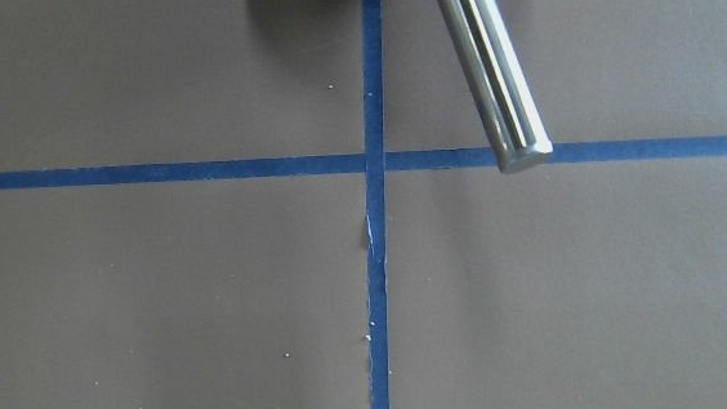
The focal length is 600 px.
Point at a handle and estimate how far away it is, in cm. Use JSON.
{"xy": [493, 76], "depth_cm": 21.0}
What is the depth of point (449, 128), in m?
0.32
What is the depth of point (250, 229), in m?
0.33
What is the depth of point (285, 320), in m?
0.33
